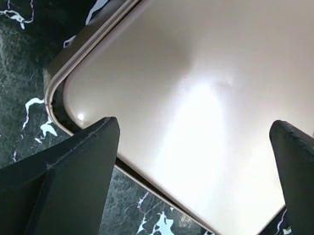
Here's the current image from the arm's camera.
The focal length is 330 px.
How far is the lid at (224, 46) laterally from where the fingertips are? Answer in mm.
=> Probably 17mm right.
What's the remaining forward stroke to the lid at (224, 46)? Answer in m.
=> Something like 0.070m.
